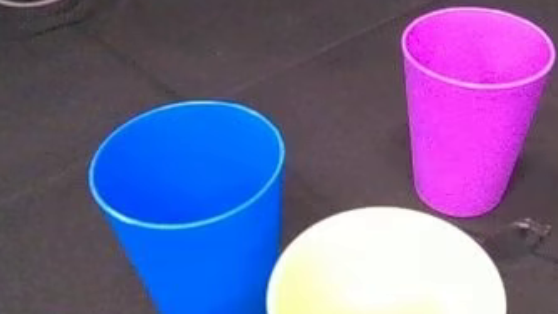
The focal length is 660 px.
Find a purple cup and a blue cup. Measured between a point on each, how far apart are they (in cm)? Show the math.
Purple cup: pixel (478, 65), depth ≈ 31.7 cm
Blue cup: pixel (186, 179), depth ≈ 25.7 cm
Offset in the image plane ≈ 13.5 cm
Depth offset = 31.7 - 25.7 = 6.0 cm
Total distance = √(offset in the image plane² + depth offset²) = √(13.5² + 6.0²) = 14.8 cm
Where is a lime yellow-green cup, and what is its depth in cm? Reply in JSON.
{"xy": [386, 301], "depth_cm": 21.1}
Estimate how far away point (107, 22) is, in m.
0.446
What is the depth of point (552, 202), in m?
0.322
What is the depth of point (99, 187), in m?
0.211
